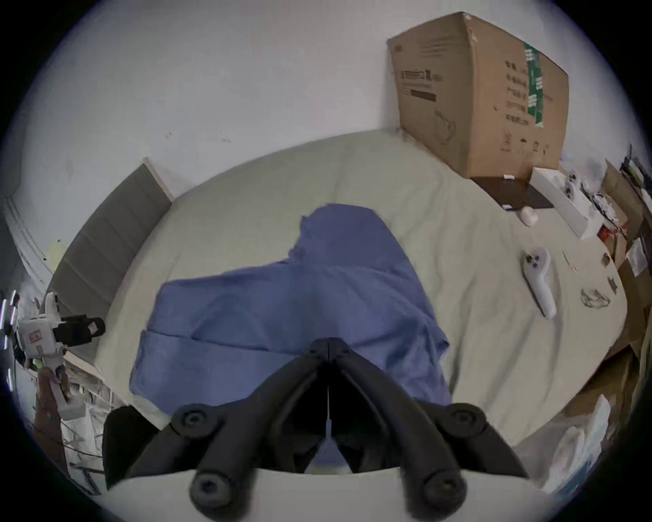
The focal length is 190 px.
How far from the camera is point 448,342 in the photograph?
21.7cm

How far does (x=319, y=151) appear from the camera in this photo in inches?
29.31

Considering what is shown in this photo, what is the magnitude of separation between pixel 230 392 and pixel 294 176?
63.9 centimetres

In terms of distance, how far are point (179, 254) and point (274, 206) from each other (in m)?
0.368

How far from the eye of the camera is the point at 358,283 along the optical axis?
0.306m

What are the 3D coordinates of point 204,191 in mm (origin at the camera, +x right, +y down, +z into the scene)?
(-643, -372, 851)

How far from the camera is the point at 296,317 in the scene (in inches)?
11.62

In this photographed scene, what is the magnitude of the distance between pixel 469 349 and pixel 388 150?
0.676 meters

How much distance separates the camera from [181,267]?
473 mm

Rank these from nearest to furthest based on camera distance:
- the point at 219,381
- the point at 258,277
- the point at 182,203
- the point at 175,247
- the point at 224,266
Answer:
the point at 219,381 < the point at 258,277 < the point at 224,266 < the point at 175,247 < the point at 182,203

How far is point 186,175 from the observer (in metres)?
0.946

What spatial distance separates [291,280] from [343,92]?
3.050 ft

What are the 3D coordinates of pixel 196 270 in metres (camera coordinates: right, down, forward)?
(-0.348, 0.025, 0.442)

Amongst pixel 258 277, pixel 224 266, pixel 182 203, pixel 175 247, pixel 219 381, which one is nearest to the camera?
pixel 219 381

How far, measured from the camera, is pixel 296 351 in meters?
0.260

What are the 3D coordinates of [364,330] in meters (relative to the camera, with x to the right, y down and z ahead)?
(0.053, 0.096, 0.253)

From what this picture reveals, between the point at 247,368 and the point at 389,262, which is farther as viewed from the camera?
the point at 389,262

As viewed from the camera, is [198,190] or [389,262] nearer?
[389,262]

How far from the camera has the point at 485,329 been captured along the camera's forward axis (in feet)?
0.686

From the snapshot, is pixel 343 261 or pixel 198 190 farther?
pixel 198 190

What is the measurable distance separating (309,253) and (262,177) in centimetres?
51.2

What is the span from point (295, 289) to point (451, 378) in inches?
11.07

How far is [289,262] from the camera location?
371mm
